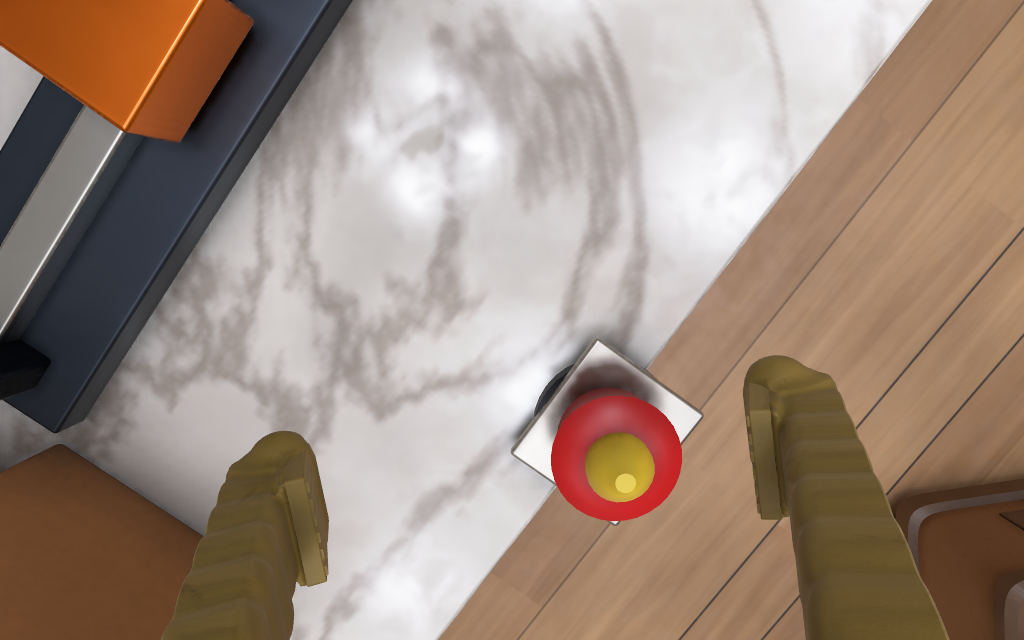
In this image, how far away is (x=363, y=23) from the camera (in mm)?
306

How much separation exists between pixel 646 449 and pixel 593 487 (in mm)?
27

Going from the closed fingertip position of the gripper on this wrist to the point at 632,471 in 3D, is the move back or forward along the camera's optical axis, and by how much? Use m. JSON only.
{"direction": "forward", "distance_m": 0.034}

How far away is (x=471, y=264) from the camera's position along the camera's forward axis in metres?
0.322

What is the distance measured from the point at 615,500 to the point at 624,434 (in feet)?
0.089

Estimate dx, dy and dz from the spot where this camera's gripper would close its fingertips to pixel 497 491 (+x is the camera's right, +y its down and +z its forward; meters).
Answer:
(-0.014, 0.042, 0.110)

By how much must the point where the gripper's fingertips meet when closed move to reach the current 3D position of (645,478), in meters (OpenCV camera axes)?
(0.047, 0.019, 0.041)

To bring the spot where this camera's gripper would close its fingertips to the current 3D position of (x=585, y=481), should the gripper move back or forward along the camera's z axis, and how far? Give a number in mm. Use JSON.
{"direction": "forward", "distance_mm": 55}

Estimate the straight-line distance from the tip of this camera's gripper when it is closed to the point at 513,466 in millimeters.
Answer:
112

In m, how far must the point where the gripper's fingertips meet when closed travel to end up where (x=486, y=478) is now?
0.117

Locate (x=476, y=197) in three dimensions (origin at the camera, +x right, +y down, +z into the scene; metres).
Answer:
(-0.017, -0.057, 0.317)

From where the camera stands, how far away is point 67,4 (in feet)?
0.772

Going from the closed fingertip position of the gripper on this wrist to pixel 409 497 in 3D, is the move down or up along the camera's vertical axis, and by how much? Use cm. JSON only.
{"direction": "down", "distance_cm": 4.5}

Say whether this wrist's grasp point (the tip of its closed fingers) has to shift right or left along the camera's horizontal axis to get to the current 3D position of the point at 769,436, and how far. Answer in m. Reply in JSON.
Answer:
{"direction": "right", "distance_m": 0.064}

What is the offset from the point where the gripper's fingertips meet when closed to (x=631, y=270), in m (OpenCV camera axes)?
(0.050, -0.068, 0.092)

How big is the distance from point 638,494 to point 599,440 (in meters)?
0.026

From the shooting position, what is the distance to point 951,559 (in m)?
1.108

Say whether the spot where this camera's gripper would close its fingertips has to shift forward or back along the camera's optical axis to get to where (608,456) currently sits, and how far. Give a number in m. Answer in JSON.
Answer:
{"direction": "forward", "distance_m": 0.041}

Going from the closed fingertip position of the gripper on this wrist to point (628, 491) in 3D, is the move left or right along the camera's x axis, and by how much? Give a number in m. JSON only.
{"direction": "right", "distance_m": 0.039}

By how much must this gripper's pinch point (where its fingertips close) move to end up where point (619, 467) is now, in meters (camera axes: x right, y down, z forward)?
(0.036, 0.014, 0.035)
